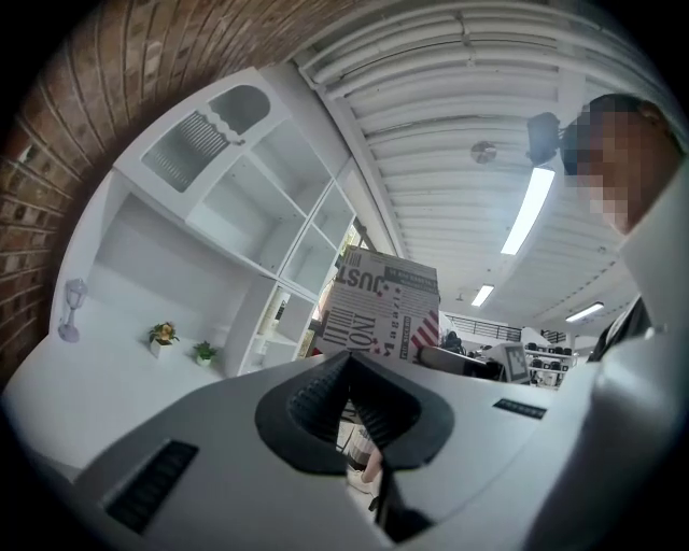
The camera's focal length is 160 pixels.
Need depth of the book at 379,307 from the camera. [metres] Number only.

0.217

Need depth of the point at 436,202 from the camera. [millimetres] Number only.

1881

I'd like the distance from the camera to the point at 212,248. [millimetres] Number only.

585

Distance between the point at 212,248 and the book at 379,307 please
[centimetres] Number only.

74.6

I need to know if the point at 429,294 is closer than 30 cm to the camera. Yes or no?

yes

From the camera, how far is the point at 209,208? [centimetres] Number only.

56.8

